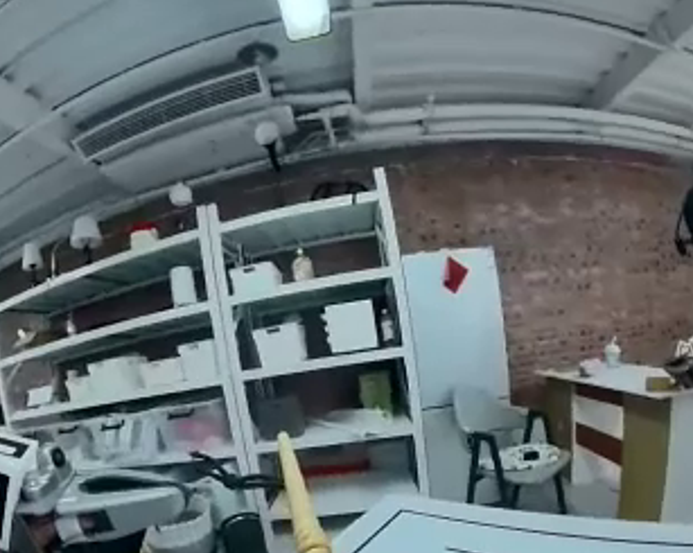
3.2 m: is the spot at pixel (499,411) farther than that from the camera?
no
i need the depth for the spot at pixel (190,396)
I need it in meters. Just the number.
2.05
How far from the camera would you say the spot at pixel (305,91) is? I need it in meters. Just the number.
2.49
